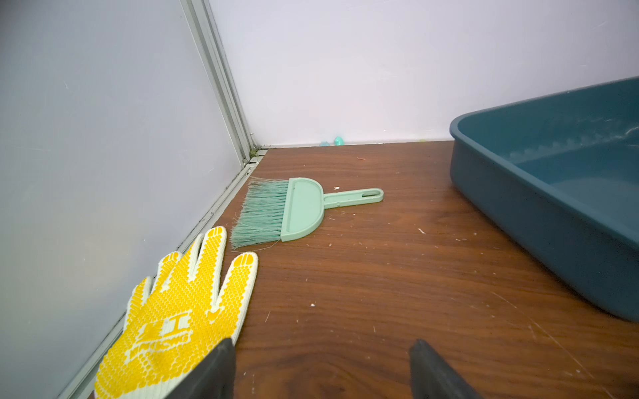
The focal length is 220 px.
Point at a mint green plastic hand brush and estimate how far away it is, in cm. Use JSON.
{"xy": [285, 205], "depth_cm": 30.8}
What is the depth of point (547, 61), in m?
0.327
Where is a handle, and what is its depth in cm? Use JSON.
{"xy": [367, 196], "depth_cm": 31.3}
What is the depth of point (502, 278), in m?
0.200
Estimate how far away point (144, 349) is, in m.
0.188
